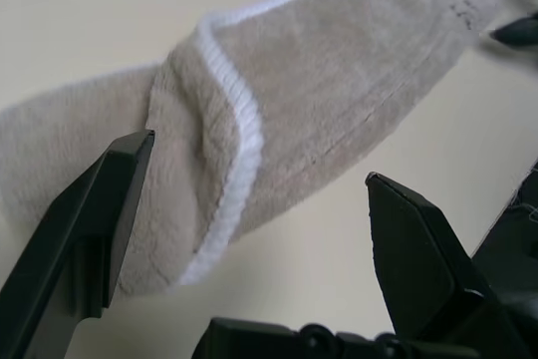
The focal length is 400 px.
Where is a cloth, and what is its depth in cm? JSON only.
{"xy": [283, 89], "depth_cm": 23.4}
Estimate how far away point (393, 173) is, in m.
0.236
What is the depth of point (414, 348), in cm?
6.2
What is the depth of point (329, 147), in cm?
22.7
